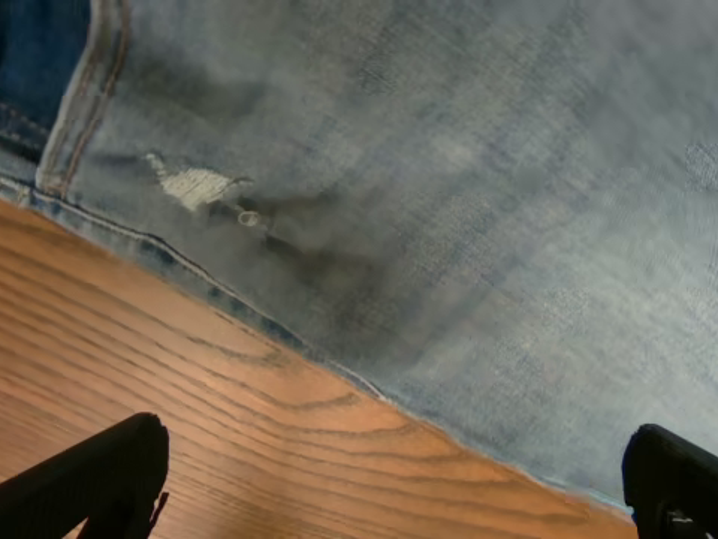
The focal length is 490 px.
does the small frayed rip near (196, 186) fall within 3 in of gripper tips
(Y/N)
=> N
